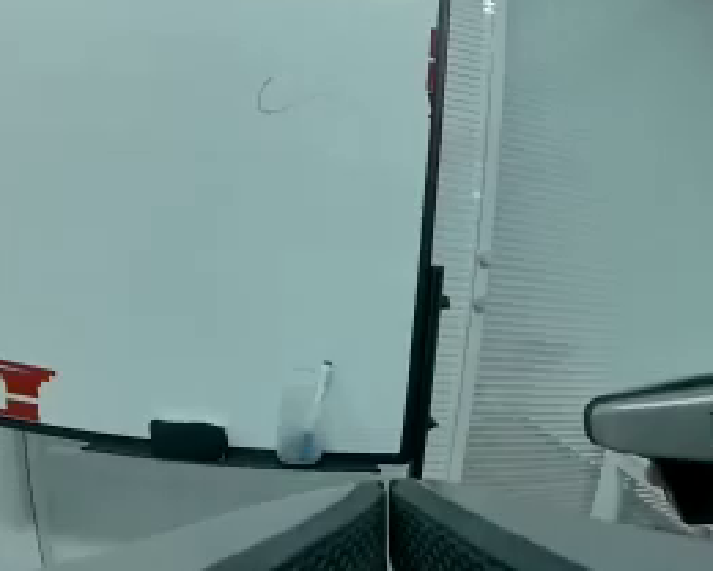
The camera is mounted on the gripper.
### Depth check: is the spot at (x=629, y=511) in front of the cup at (x=311, y=410) from the camera's point of view?
no

### Is the spot at (x=549, y=421) nearer to the point the photo was taken from than the spot at (x=662, y=454)?
no

### What distance separates the spot at (x=467, y=130) from the camera? (Unit: mm) A rough figure will do.
932 mm

